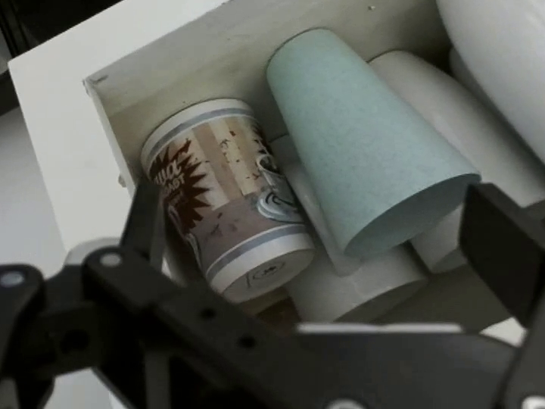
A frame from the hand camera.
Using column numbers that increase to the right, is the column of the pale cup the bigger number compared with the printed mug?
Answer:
yes
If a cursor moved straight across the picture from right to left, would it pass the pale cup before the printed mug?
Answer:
yes
